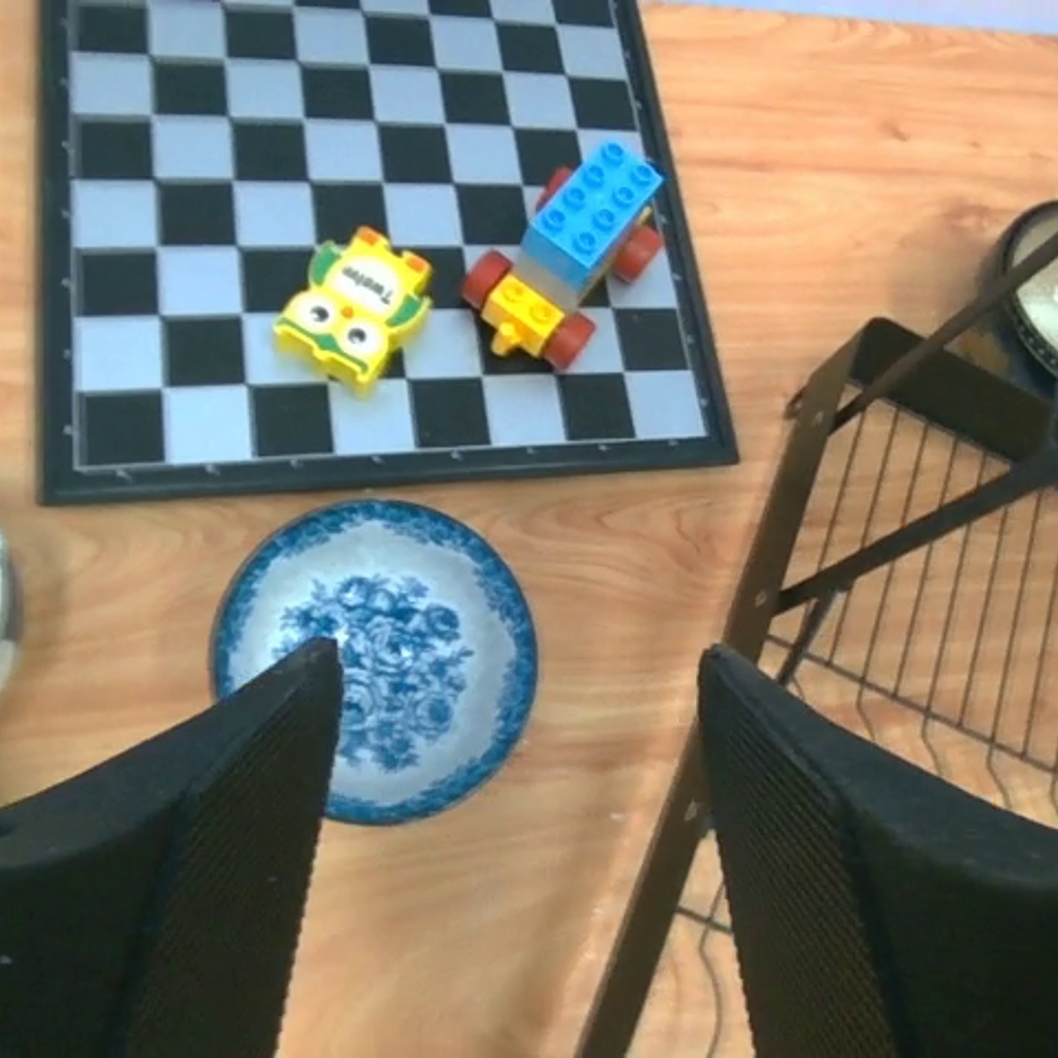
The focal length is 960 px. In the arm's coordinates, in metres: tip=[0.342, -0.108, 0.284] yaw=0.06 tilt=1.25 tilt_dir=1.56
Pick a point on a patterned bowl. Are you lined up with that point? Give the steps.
Patterned bowl: pixel (375, 657)
Spot straight below the gripper: (402, 799)
Offset right in the image ≈ -0.012 m
Offset up in the image ≈ 0.060 m
Image right, in the arm's axes = (cos(yaw), sin(yaw)) = (cos(0.06), sin(0.06)) = (0.998, 0.060)
Image up, in the arm's axes = (-sin(yaw), cos(yaw)) = (-0.060, 0.998)
Move = offset right × image right + offset up × image up = -0.012 × (0.998, 0.060) + 0.060 × (-0.060, 0.998) = (-0.016, 0.059) m
New position = tip + move = (0.342, -0.108) + (-0.016, 0.059) = (0.326, -0.049) m
Distance to move = √((-0.016)² + 0.059²) = 0.061 m
Lined up (within 0.02 m)? 0.061 ≥ 0.02, so no
